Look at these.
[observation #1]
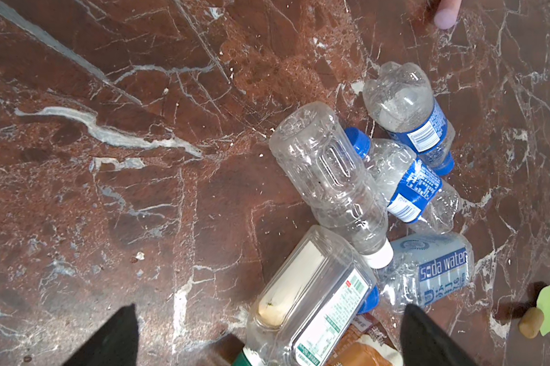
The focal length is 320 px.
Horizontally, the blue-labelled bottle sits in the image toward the right.
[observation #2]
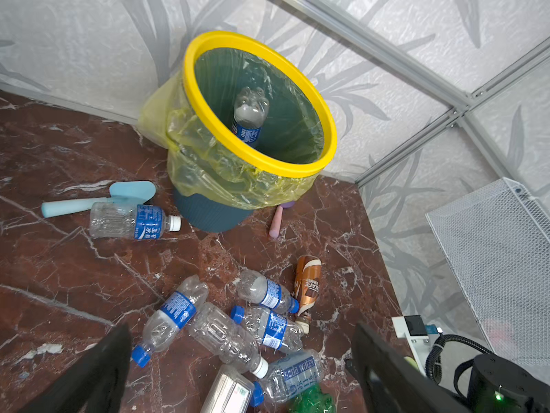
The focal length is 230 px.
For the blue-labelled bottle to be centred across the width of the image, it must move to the right.
